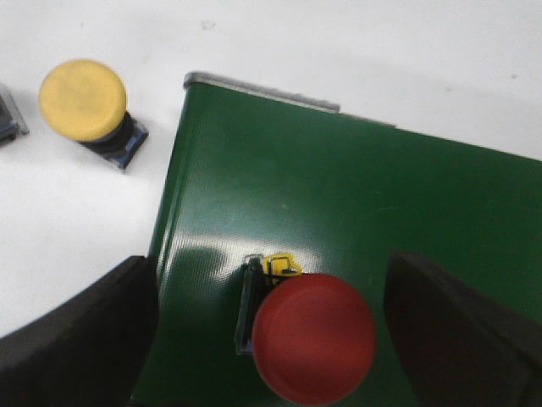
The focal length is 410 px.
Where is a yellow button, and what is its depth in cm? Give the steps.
Pixel: (81, 95)
Endpoints: (53, 69), (113, 129)
Apparent span = sqrt((113 - 53)**2 + (129 - 69)**2) = 85 px
Actual span ~ 3.8 cm
Distance = focal length * actual span / apparent span = 410 * 3.8 / 85 = 18.3 cm
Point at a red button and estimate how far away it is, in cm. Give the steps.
Pixel: (313, 332)
Endpoints: (252, 339), (375, 339)
Apparent span = 375 - 252 = 123 px
Actual span ~ 3.6 cm
Distance = focal length * actual span / apparent span = 410 * 3.6 / 123 = 12.0 cm
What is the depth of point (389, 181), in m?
0.216
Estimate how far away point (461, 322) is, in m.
0.081
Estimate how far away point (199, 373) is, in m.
0.187
